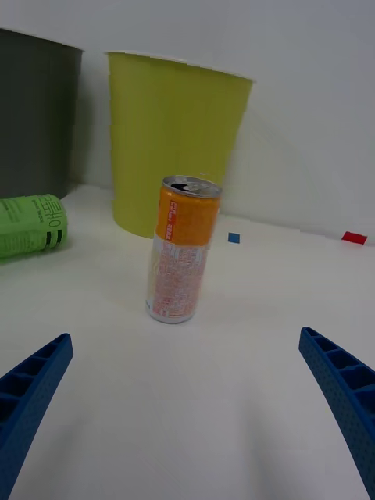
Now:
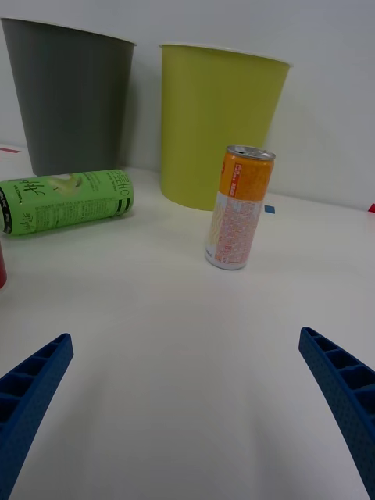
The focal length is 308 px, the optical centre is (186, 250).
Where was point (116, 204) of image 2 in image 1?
[44, 237]
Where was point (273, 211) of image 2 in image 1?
[237, 240]
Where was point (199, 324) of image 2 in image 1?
[113, 412]
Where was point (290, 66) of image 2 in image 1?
[253, 82]
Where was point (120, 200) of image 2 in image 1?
[49, 232]
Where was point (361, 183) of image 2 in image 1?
[335, 210]
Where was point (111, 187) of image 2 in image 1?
[36, 218]
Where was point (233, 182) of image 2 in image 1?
[169, 223]
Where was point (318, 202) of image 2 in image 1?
[289, 229]
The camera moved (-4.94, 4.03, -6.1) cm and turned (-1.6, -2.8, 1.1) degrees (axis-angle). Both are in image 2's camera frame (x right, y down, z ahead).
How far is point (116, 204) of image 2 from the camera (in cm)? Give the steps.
Match in image 1: (44, 237)
Lens distortion: small
With the camera's turn undone = (44, 237) rotated by (1.6, 2.8, -1.1) degrees = (61, 231)
Disparity in x = 61 - 116 = -55 px
Pixels from centre = 61 - 186 = -125 px
Depth = (focal length * move right - pixels from centre * move ahead) / disparity = (308 * (-4.94) - (-125) * (-6.1)) / (-55) = (-1521.52 - 762.5) / (-55) = -2284.02 / (-55) = 41.5 cm
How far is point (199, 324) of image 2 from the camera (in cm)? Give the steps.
Match in image 1: (113, 412)
Lens distortion: small
With the camera's turn undone = (113, 412) rotated by (1.6, 2.8, -1.1) degrees = (133, 401)
Disparity in y = 401 - 324 = 77 px
Pixels from centre = 401 - 250 = 151 px
Depth = (focal length * move down - pixels from centre * move ahead) / disparity = (308 * 4.03 - 151 * (-6.1)) / 77 = (1241.24 - (-921.1)) / 77 = 2162.34 / 77 = 28.1 cm
